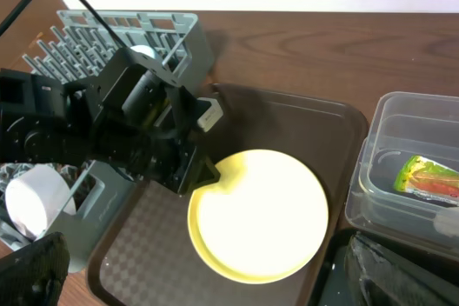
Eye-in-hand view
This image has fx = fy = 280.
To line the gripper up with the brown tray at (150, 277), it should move seven centimetres left and twenty-five centimetres down.
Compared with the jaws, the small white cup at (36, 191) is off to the left.
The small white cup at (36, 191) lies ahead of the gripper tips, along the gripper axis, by twenty-seven centimetres.
